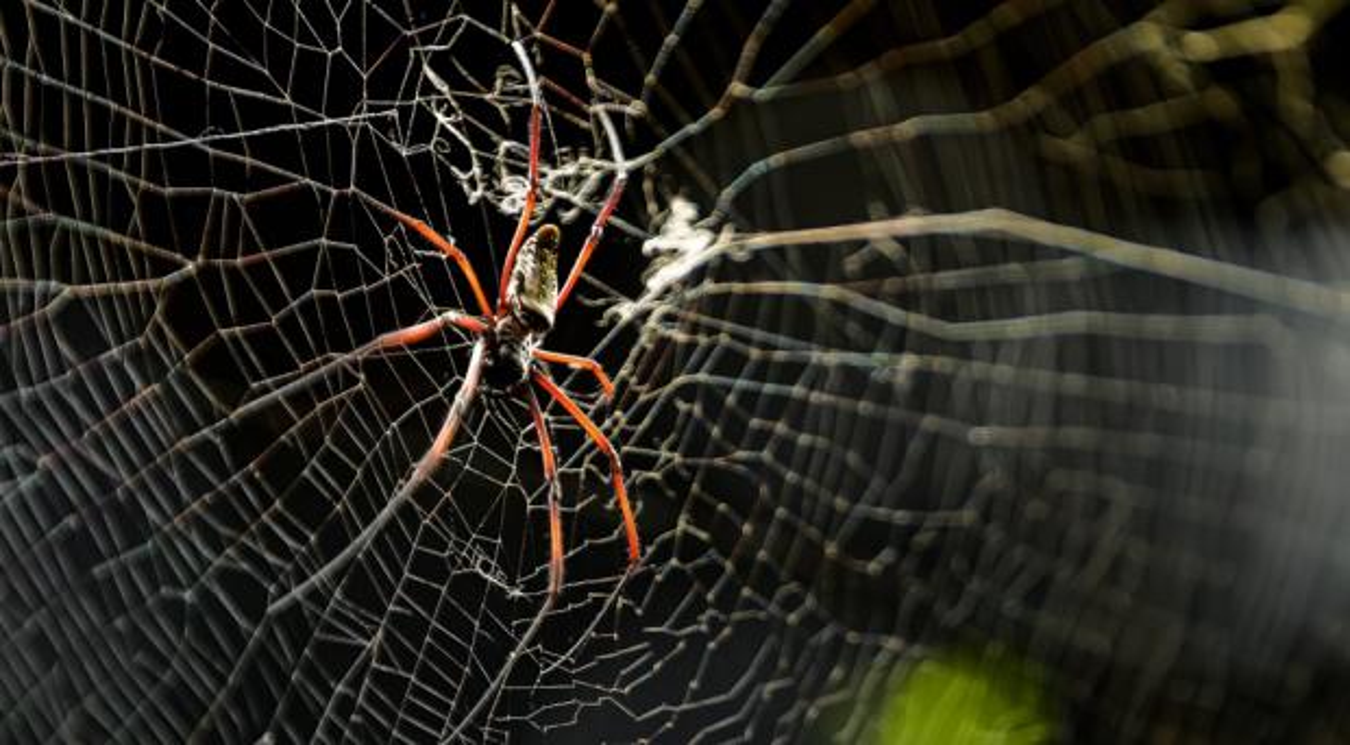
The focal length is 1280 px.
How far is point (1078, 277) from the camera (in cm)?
24.7
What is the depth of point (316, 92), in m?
0.19
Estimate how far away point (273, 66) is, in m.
0.18
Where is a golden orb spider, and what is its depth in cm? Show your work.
Location: (510, 362)
Edges: (464, 722), (523, 49)
Apparent span = sqrt((523 - 464)**2 + (722 - 49)**2) = 676 px
Actual span ~ 10.2 cm
Depth = focal length * actual span / apparent span = 1280 * 10.2 / 676 = 19.3 cm
